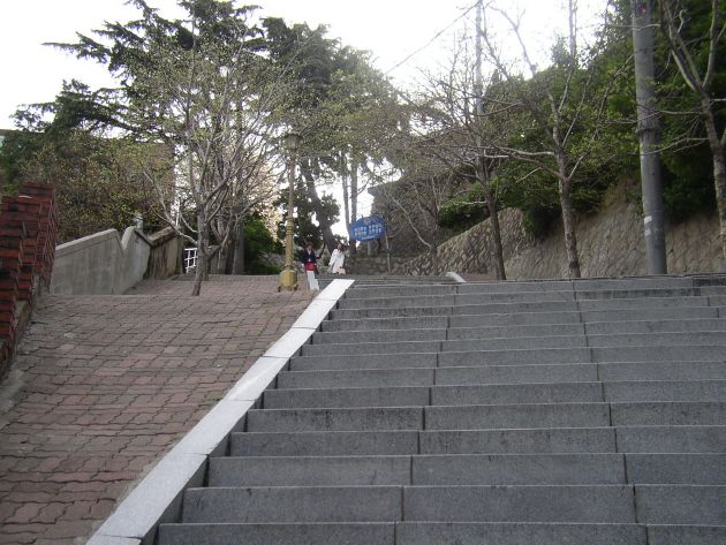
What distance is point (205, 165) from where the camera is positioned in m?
14.3

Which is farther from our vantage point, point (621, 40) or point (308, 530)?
point (621, 40)

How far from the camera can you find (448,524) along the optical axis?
402 cm

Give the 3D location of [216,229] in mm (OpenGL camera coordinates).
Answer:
(-4731, 1373, -23422)

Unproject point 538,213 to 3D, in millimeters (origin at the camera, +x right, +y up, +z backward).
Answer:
(5013, 1676, -20750)

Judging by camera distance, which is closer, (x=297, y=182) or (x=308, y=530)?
(x=308, y=530)

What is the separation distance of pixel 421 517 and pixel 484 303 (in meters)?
4.92

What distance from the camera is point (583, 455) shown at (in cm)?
465

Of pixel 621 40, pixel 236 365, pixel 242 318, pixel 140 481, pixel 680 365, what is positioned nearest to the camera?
pixel 140 481

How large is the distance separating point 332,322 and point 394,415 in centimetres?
319

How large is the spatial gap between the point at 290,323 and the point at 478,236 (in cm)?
1854

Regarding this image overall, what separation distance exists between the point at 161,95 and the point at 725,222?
13.3 meters

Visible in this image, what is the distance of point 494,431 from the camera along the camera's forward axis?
511 cm

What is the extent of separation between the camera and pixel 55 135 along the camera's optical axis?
24.0 meters

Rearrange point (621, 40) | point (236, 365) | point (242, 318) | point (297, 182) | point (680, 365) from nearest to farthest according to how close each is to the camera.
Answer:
point (680, 365), point (236, 365), point (242, 318), point (621, 40), point (297, 182)

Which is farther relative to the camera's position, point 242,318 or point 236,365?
point 242,318

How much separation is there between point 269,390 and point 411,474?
204cm

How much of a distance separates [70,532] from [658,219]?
30.4 ft

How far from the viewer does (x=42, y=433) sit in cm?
581

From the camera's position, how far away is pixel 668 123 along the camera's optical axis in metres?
12.3

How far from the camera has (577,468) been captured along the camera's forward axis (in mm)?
4609

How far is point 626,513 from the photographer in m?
4.17

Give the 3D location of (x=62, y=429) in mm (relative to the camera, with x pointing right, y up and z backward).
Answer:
(-2439, -1273, -5910)
